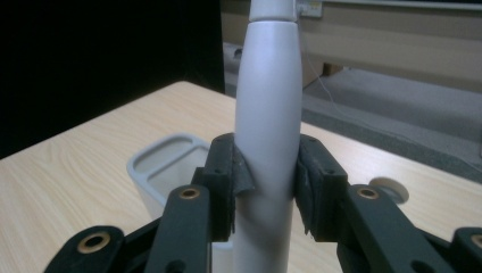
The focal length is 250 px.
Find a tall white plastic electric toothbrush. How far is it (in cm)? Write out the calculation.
Location: (267, 114)
Endpoints: (234, 135), (299, 138)
Apparent span = √((299 - 234)² + (138 - 135)²) = 65 px
Physical span ≈ 2.4 cm
Distance from the camera = focal length × physical span / apparent span = 250 × 2.4 / 65 = 9.2 cm
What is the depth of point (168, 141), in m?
0.27
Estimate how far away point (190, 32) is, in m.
1.10
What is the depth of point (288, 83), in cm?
8.5
